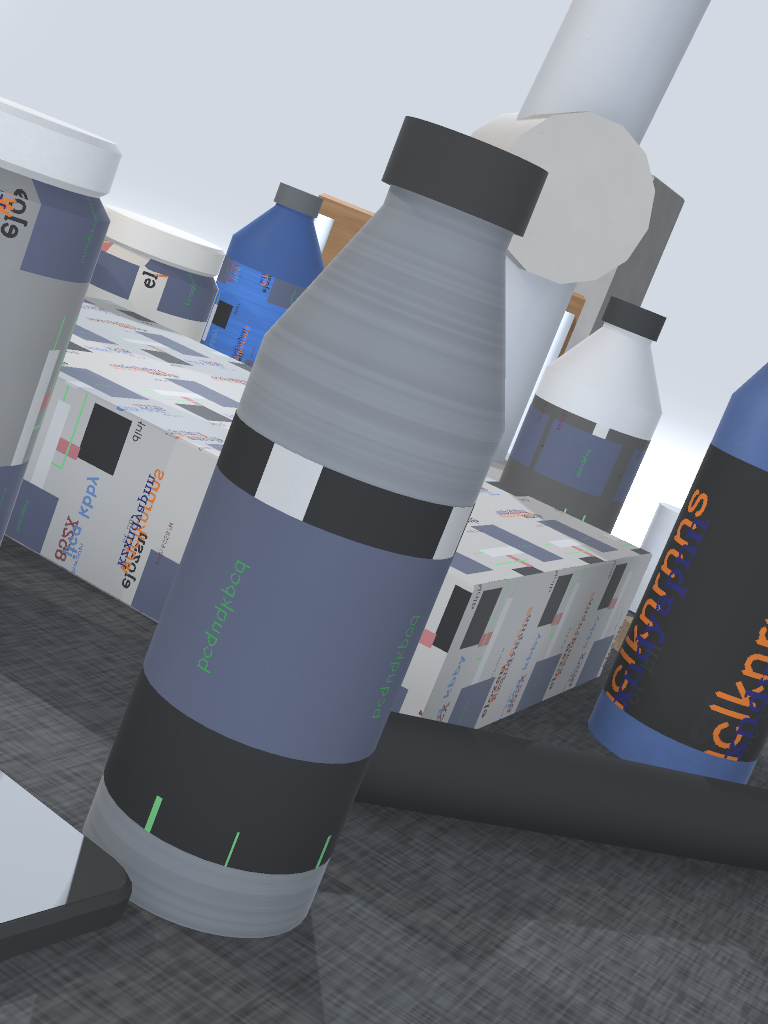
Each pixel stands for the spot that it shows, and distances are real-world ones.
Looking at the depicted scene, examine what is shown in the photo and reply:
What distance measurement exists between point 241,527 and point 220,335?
0.645 metres

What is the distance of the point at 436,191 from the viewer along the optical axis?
261 mm

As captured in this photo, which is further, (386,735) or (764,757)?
(764,757)

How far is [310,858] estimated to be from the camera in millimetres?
286

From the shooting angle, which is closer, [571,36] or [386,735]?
[386,735]

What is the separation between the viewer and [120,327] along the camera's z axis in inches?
24.23

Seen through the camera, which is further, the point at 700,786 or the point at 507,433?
the point at 507,433

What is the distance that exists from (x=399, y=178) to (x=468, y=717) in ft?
0.731

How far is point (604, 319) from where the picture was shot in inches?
27.80

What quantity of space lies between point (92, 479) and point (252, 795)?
7.99 inches

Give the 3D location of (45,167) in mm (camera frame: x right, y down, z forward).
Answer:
(-85, -87, 352)

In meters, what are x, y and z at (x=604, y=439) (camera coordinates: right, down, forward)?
(0.109, -0.036, 0.691)

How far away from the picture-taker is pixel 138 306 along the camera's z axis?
2.304 feet

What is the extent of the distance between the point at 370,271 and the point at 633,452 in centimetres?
45.5

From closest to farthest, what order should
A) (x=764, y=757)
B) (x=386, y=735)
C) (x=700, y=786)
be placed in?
(x=386, y=735)
(x=700, y=786)
(x=764, y=757)

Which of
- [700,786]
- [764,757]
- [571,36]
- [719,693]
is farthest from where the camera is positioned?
[571,36]

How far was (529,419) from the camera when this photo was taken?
2.338 feet

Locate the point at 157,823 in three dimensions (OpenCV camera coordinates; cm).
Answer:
(-4.5, 6.2, 27.7)

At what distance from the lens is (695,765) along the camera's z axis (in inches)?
19.00

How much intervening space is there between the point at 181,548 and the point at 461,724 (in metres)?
0.104

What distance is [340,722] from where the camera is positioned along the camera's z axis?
10.83 inches

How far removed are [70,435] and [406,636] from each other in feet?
0.699

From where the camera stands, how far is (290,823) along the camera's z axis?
278mm
